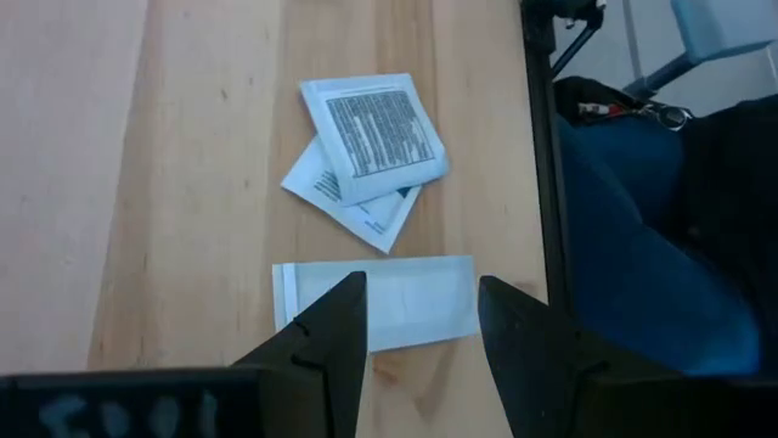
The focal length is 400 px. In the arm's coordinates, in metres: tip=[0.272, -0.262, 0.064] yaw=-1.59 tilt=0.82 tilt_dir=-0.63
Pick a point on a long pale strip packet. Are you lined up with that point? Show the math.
Long pale strip packet: at (378, 299)
Spot straight below the gripper: (349, 305)
Error right in the image ≈ 0.012 m
Error up in the image ≈ 0.003 m
Image right, in the arm's axes = (cos(yaw), sin(yaw)) = (cos(-1.59), sin(-1.59)) = (-0.019, -1.000)
Image up, in the arm's axes = (-sin(yaw), cos(yaw)) = (1.000, -0.019)
Move = error right · image right + error up · image up = 0.012 · (-0.019, -1.000) + 0.003 · (1.000, -0.019) = (0.003, -0.012) m
Goal = tip + move = (0.272, -0.262) + (0.003, -0.012) = (0.275, -0.274) m
Length of the move = √(0.003² + (-0.012)²) = 0.012 m
Lined up (within 0.02 m)? 0.012 < 0.02, so yes
